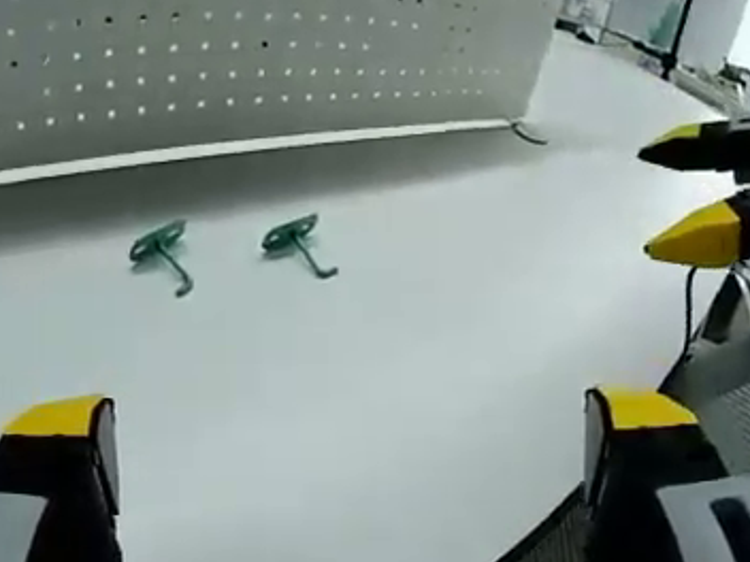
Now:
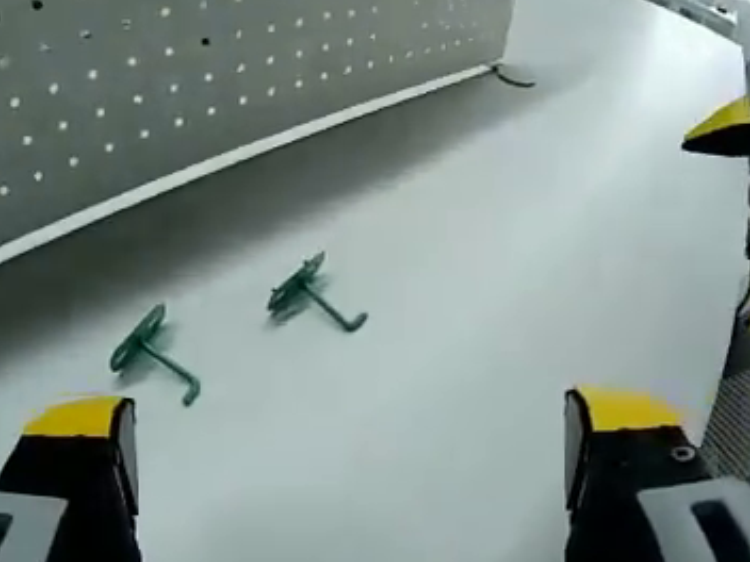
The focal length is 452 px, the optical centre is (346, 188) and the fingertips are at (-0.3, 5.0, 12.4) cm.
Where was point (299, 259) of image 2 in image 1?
[294, 216]
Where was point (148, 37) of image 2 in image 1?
[218, 30]
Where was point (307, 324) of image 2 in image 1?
[290, 265]
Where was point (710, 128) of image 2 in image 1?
[662, 140]
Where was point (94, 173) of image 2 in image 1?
[155, 124]
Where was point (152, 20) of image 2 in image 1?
[224, 18]
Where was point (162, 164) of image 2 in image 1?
[209, 133]
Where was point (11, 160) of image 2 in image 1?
[93, 95]
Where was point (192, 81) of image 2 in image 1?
[248, 73]
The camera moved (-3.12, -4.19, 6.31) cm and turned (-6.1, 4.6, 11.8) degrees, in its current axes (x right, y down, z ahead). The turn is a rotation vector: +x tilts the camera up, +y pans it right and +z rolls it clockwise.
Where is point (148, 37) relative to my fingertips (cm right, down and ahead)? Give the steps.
In image 1: (218, 30)
Lens distortion: too large to triangulate
Estimated depth ≈ 24.6 cm
Right of the camera ≈ -12.1 cm
Down from the camera ≈ -9.2 cm
Offset = (right, down, depth) - fingertips = (-12.1, -9.2, 24.6) - (-0.3, 5.0, 12.4) = (-11.8, -14.2, 12.2) cm
Between the fingers? no
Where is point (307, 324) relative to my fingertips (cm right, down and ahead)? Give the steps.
In image 1: (290, 265)
Lens distortion: small
Without the rotation = (290, 265) rotated by (6.1, -4.6, -11.8) degrees = (266, 231)
Parallax in y = 231 - 324 = -93 px
Pixels from centre = 231 - 188 = 43 px
Depth = (focal length * move down - pixels from centre * move ahead) / parallax = (452 * (-4.19) - 43 * 6.31) / (-93) = (-1893.88 - 271.33) / (-93) = -2165.21 / (-93) = 23.3 cm
Right of the camera ≈ -2.1 cm
Down from the camera ≈ 7.2 cm
Offset = (right, down, depth) - fingertips = (-2.1, 7.2, 23.3) - (-0.3, 5.0, 12.4) = (-1.8, 2.2, 10.9) cm
Between the fingers? no
